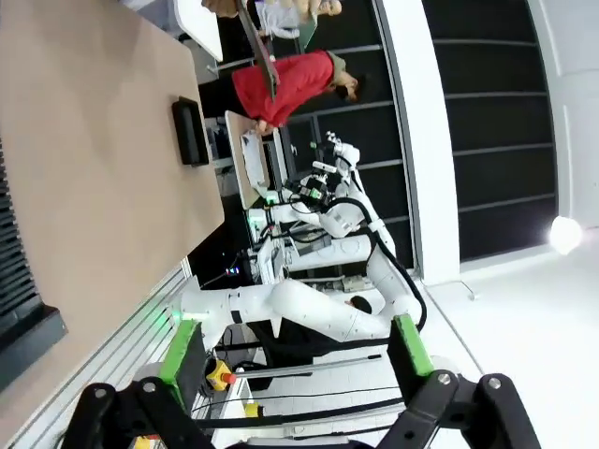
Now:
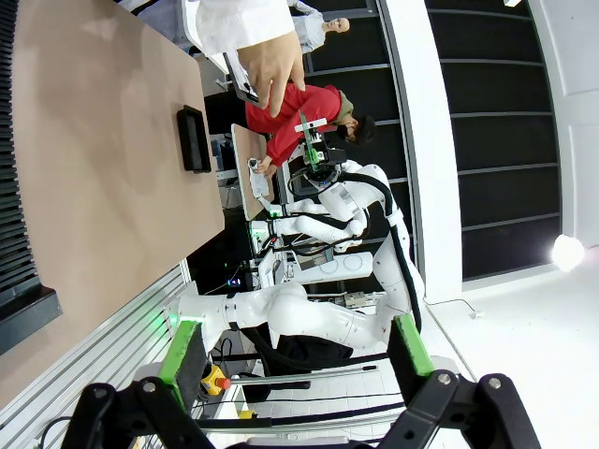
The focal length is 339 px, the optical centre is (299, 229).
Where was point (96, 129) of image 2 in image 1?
[90, 129]
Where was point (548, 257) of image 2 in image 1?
[546, 239]
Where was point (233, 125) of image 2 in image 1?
[227, 112]
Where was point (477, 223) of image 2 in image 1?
[474, 203]
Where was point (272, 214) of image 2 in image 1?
[269, 201]
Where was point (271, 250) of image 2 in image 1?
[269, 237]
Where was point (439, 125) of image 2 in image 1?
[433, 106]
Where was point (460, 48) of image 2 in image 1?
[452, 28]
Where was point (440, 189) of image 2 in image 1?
[435, 170]
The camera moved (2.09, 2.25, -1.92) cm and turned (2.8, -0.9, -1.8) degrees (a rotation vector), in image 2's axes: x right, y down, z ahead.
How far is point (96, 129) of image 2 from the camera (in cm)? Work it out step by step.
Same point in image 1: (90, 129)
Lens distortion: too large to triangulate
Estimated depth ≈ 47.7 cm
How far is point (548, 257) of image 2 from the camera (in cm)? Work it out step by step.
Same point in image 1: (546, 239)
Lens distortion: too large to triangulate
Estimated depth ≈ 468.3 cm
